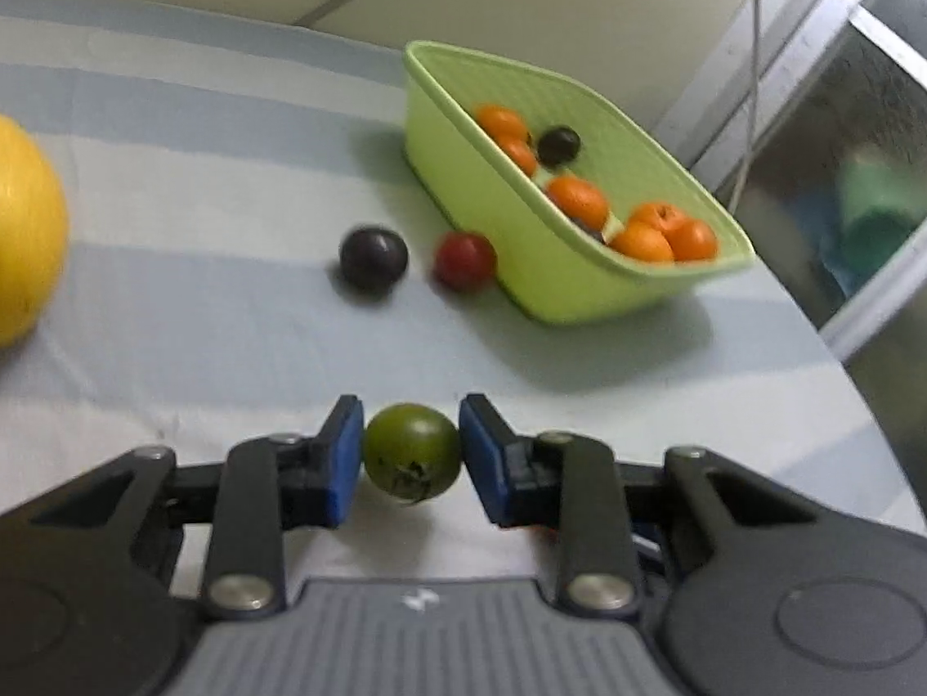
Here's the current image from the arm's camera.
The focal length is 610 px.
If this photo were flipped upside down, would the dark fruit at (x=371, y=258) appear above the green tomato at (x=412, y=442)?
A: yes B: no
B
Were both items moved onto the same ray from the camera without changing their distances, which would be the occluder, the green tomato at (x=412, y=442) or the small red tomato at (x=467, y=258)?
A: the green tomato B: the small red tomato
A
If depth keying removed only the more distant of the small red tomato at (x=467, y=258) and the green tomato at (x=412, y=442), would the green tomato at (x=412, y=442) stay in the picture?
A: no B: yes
B
